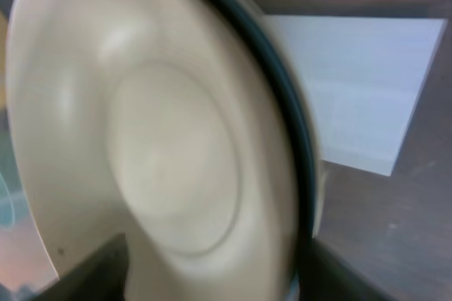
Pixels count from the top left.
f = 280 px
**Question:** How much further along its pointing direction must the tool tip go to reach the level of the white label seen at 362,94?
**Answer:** 6.5 centimeters along the approach axis.

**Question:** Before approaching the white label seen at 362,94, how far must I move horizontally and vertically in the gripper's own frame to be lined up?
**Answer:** Shift 7.8 centimeters right and 3.7 centimeters up.

